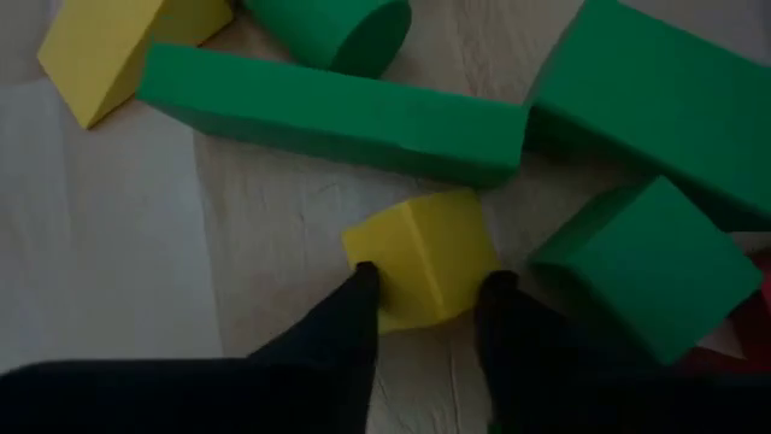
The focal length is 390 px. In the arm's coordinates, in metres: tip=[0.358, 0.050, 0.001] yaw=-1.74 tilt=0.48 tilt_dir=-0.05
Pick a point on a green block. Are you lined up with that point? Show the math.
Green block: at (322, 113)
Where the gripper would land: (426, 285)
Offset right in the image ~ -0.023 m
Offset up in the image ~ 0.038 m
Image right, in the arm's axes = (cos(yaw), sin(yaw)) = (cos(-1.74), sin(-1.74)) = (-0.168, -0.986)
Image up, in the arm's axes = (-sin(yaw), cos(yaw)) = (0.986, -0.168)
Move = offset right * image right + offset up * image up = -0.023 * (-0.168, -0.986) + 0.038 * (0.986, -0.168) = (0.041, 0.016) m
Target = tip + move = (0.358, 0.050) + (0.041, 0.016) = (0.399, 0.066) m
Length of the move = sqrt(0.041**2 + 0.016**2) = 0.044 m
Lined up (within 0.02 m)? 0.044 >= 0.02, so no
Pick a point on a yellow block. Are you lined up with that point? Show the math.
Yellow block: at (424, 240)
Where the gripper would land: (426, 285)
Offset right in the image ~ -0.001 m
Offset up in the image ~ 0.011 m
Image right, in the arm's axes = (cos(yaw), sin(yaw)) = (cos(-1.74), sin(-1.74)) = (-0.168, -0.986)
Image up, in the arm's axes = (-sin(yaw), cos(yaw)) = (0.986, -0.168)
Move = offset right * image right + offset up * image up = -0.001 * (-0.168, -0.986) + 0.011 * (0.986, -0.168) = (0.011, -0.001) m
Target = tip + move = (0.358, 0.050) + (0.011, -0.001) = (0.369, 0.049) m
Length of the move = sqrt(0.011**2 + (-0.001)**2) = 0.011 m
Lined up (within 0.02 m)? 0.011 < 0.02, so yes
